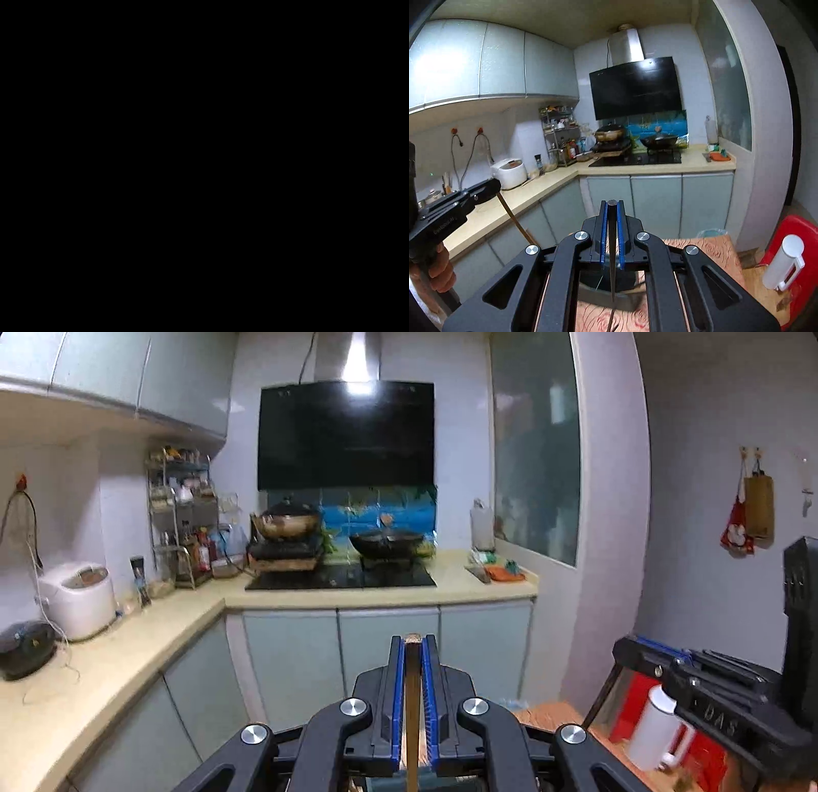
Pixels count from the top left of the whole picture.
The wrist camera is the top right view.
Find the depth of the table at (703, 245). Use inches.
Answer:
16.9 inches
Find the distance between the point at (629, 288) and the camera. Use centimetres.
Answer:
25.0 centimetres
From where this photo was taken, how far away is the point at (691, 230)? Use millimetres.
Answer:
1056 millimetres
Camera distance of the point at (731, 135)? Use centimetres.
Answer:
86.8 centimetres
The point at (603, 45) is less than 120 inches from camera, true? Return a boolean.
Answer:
True
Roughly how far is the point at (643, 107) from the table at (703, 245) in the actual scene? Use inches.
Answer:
48.4 inches
